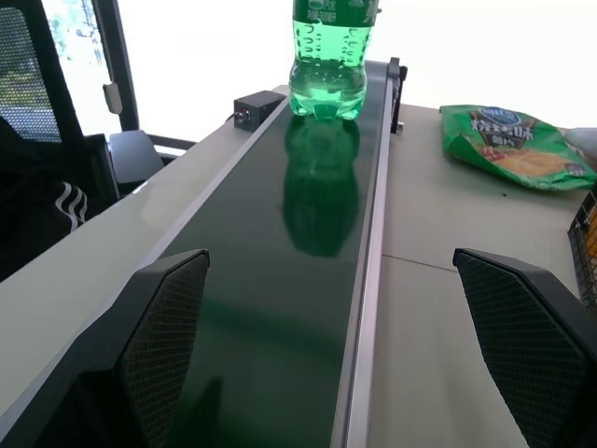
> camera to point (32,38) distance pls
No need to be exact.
roughly 671 mm
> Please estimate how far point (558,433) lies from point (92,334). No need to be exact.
roughly 80 mm
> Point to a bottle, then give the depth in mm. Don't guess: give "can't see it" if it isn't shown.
(327,55), 273 mm
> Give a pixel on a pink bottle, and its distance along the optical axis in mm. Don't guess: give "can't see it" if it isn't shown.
can't see it
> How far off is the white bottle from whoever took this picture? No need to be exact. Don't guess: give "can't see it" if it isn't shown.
can't see it
